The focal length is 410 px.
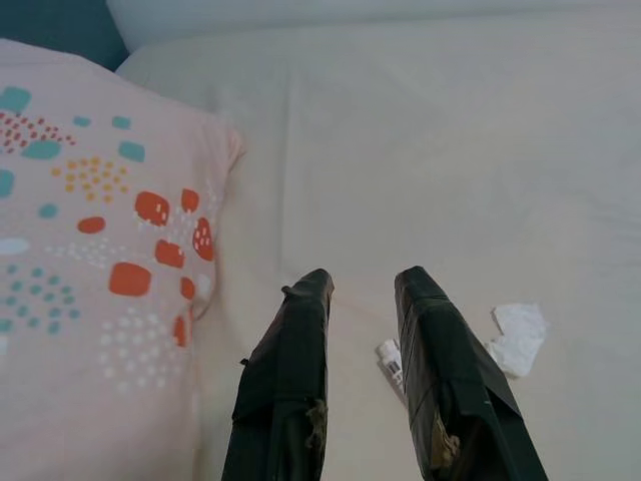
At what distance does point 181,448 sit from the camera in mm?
318

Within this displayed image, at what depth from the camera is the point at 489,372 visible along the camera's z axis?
6.9 cm

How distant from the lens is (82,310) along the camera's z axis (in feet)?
0.99

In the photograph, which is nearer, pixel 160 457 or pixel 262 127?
pixel 160 457

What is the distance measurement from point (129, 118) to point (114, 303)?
22.5 centimetres

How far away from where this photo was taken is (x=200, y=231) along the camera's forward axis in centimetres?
45.2

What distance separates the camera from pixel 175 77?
2.574 feet

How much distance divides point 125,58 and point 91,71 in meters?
0.51

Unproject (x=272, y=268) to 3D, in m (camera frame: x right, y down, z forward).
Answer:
(-0.050, 0.034, 0.438)

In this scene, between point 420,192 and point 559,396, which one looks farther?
point 420,192

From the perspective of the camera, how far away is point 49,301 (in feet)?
0.96

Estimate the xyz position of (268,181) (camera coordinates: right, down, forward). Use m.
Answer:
(-0.066, -0.071, 0.531)

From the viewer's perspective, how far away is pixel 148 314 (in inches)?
13.29

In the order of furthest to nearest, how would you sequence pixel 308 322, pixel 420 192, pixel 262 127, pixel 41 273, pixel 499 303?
pixel 262 127 > pixel 420 192 > pixel 499 303 > pixel 41 273 > pixel 308 322

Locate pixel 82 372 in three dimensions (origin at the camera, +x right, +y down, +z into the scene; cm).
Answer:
(-16.3, 9.4, 27.9)

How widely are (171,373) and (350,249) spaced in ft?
0.70

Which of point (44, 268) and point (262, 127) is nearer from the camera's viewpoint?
point (44, 268)

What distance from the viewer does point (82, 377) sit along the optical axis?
0.913 ft

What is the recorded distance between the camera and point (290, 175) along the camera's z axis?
0.53 meters

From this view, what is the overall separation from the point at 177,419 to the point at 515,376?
0.28 meters

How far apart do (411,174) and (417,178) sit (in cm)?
1.1

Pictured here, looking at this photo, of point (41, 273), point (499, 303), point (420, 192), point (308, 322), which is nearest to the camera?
point (308, 322)
